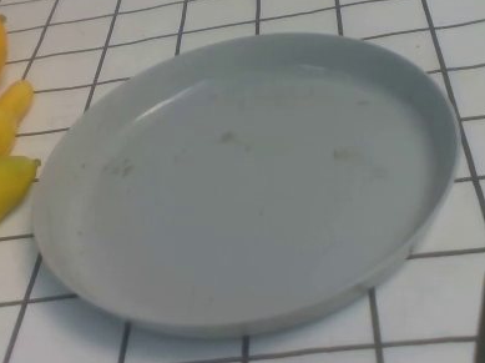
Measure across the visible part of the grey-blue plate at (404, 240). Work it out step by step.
Physical size ≈ 19.1 cm
Opposite edges: (34, 229), (458, 144)
Size in pixels = √((458 - 34)² + (229 - 144)²) = 432 px
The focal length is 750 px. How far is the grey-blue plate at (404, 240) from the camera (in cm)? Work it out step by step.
Depth = focal length · physical size / size in pixels = 750 · 19.1 / 432 = 33.2 cm
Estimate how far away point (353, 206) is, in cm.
33.0
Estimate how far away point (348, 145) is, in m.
0.361
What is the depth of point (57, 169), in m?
0.371
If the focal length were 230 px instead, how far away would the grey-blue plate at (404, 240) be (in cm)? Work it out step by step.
Depth = focal length · physical size / size in pixels = 230 · 19.1 / 432 = 10.2 cm
